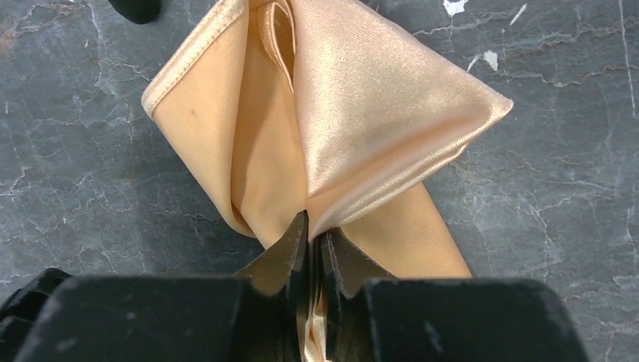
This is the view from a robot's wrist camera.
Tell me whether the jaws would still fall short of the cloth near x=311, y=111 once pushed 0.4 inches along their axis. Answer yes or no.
yes

